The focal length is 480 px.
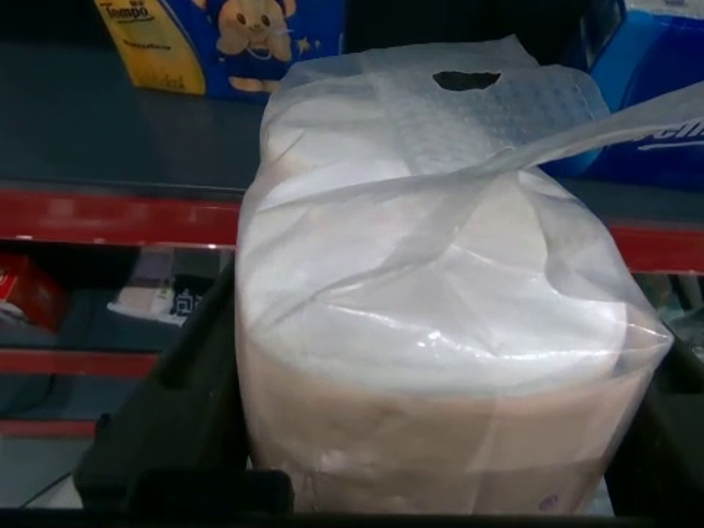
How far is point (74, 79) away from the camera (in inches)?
15.38

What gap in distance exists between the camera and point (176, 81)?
375mm

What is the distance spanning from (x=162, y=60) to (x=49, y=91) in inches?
3.97

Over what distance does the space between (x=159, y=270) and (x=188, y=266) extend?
0.05m

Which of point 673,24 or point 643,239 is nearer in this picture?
point 673,24

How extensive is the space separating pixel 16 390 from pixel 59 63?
2.989 ft

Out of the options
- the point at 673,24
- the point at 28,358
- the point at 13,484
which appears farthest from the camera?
the point at 13,484

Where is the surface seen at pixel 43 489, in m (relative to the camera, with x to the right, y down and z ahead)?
(-0.650, 0.477, 1.041)

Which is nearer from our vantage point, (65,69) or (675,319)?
(65,69)

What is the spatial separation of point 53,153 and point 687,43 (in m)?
0.41

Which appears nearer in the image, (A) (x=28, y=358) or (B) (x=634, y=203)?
(B) (x=634, y=203)

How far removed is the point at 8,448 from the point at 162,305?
68.1 cm

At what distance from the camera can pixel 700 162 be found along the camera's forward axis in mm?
337

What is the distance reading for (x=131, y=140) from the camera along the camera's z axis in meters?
0.37

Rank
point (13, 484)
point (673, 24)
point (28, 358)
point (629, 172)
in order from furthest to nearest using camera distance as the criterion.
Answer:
point (13, 484), point (28, 358), point (629, 172), point (673, 24)

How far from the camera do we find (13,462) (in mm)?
1068

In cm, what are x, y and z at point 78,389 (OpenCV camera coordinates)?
(-58.3, 26.9, 105.1)

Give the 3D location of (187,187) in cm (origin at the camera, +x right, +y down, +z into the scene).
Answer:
(-11.7, -5.5, 34.9)

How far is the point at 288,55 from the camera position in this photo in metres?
0.34

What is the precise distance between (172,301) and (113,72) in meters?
0.38

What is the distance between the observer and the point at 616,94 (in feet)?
0.93

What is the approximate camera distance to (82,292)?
2.467 ft

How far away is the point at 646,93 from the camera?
280 millimetres
